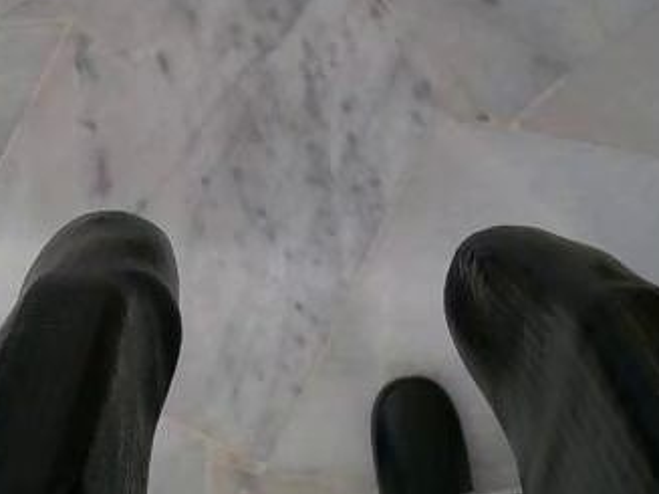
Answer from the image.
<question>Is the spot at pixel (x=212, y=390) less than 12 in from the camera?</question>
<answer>No.</answer>
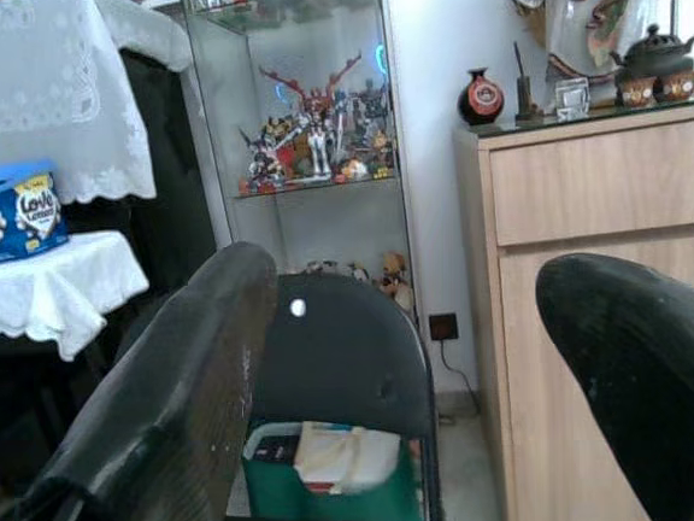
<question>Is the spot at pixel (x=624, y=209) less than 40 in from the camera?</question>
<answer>Yes.</answer>
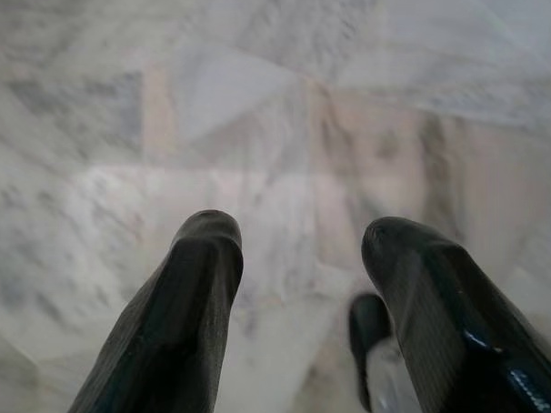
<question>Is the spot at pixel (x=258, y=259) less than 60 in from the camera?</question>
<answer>Yes.</answer>
